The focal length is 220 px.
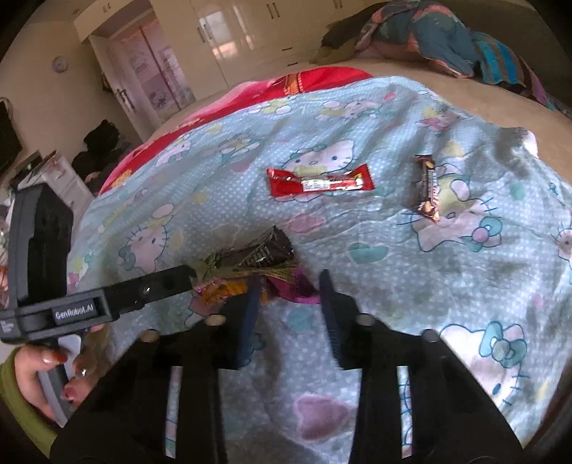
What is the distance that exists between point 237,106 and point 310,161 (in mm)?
473

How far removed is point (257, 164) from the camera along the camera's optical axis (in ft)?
0.87

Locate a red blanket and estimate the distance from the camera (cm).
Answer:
[304, 80], 49.3 cm

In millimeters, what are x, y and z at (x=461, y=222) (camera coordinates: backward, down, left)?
(-151, -4, -157)

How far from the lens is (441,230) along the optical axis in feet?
0.50

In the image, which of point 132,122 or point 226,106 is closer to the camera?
point 226,106

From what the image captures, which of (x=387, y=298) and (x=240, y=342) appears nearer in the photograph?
(x=240, y=342)

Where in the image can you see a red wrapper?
[318, 182]

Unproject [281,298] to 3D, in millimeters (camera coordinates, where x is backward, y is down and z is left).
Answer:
(-141, 48, 3)

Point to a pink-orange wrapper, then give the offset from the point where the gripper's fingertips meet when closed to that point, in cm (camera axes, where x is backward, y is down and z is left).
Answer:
(279, 286), offset (0.7, -0.3, 0.5)

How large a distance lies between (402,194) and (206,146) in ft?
1.17

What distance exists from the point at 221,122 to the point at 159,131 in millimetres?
886

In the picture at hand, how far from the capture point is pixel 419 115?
27.2cm

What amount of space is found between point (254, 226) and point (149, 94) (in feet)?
11.84

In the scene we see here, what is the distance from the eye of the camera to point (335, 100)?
38.6 cm

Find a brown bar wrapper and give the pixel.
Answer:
[427,189]

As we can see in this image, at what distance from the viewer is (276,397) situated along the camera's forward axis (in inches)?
3.81

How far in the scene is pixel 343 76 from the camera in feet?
1.53

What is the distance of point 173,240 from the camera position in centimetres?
22.3

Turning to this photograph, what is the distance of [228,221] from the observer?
0.23m

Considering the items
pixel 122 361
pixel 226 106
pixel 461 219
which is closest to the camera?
pixel 122 361
